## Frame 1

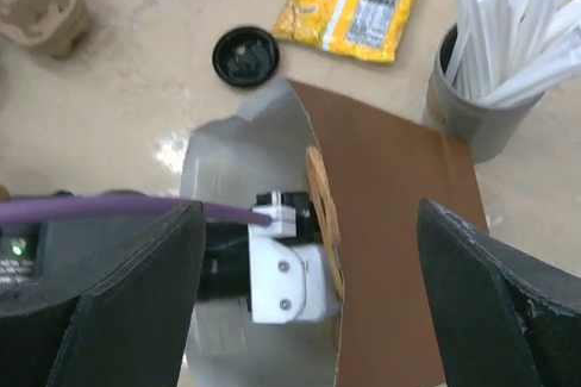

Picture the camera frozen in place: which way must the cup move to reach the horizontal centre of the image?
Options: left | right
left
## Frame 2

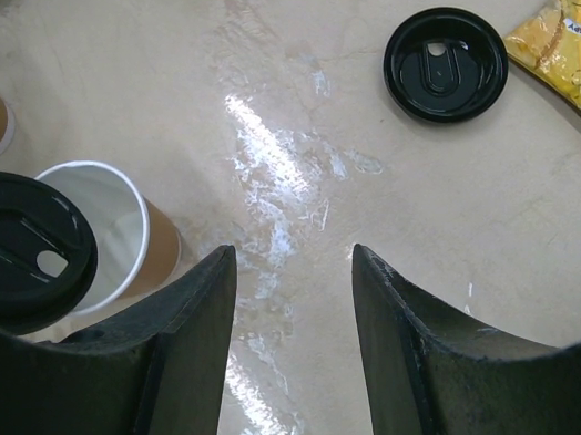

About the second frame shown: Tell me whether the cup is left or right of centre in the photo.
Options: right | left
left
